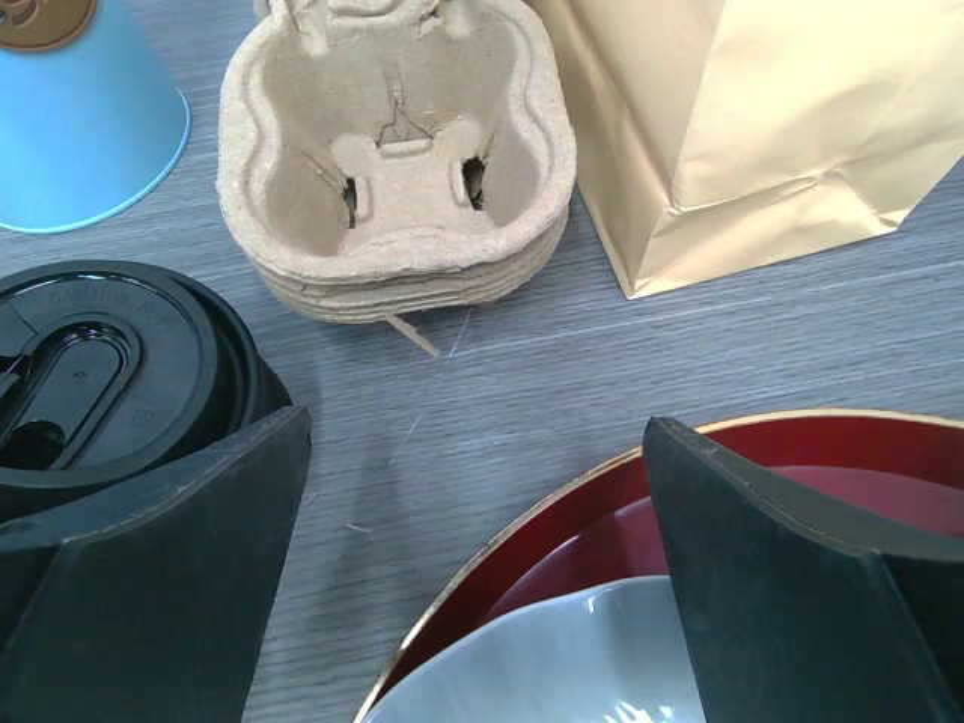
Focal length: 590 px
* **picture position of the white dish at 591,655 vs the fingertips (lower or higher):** lower
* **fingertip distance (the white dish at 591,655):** 5.9 cm
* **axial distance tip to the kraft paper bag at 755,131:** 6.3 cm
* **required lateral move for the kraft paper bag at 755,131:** right
